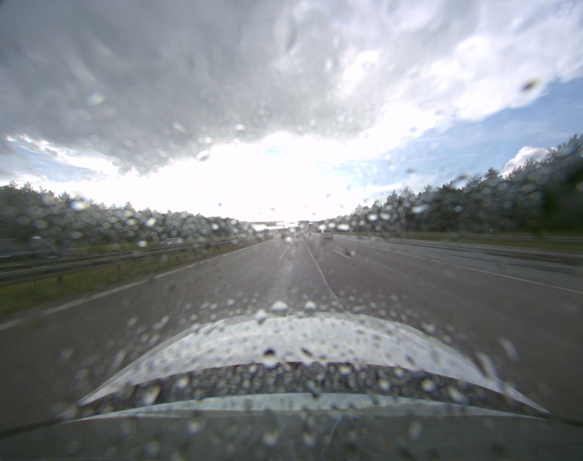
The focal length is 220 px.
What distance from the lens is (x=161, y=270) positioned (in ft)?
31.5

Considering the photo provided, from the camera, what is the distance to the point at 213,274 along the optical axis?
26.4ft

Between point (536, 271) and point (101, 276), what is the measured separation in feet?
47.3

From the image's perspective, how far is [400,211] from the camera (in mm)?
57715

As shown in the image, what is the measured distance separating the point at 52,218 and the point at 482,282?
67.7 meters

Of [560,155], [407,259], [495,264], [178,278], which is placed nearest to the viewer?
[178,278]

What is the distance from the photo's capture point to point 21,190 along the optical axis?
146ft

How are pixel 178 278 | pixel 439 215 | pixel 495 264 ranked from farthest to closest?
pixel 439 215, pixel 495 264, pixel 178 278

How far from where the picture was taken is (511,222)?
27971 mm

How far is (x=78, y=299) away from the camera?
5293 mm

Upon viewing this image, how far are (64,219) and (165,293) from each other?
2406 inches

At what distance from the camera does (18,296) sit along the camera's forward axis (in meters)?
5.09

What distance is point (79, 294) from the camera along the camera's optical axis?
5689mm

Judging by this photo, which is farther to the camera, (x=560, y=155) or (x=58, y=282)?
(x=560, y=155)

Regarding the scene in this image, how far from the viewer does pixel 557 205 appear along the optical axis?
1918cm

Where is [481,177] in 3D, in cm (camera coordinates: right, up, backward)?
(3894, 1077, -4571)

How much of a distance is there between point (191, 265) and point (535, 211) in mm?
31540

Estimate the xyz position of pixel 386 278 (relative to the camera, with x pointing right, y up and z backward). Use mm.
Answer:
(2842, -1530, -6815)

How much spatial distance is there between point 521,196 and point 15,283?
123 feet

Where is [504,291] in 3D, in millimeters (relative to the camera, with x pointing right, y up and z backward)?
(4951, -1451, -5164)

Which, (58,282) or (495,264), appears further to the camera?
(495,264)

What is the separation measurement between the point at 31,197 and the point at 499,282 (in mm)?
72442

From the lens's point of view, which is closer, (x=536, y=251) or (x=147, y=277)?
(x=147, y=277)
